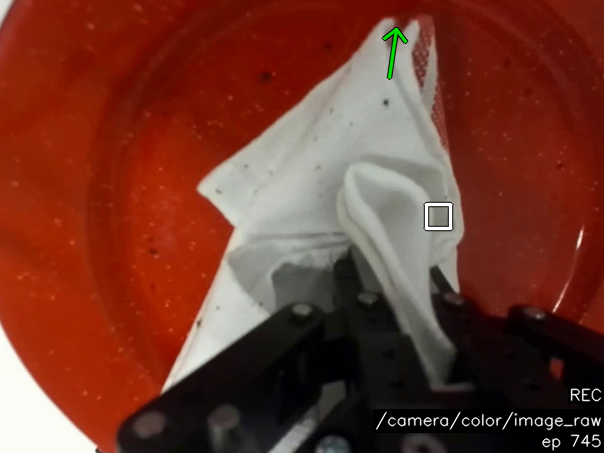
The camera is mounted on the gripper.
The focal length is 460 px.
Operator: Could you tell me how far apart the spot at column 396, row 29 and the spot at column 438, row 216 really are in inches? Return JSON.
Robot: {"estimate_in": 2.4}
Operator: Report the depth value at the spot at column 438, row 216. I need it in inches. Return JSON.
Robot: {"estimate_in": 5.9}
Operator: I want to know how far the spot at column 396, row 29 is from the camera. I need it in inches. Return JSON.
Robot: {"estimate_in": 5.7}
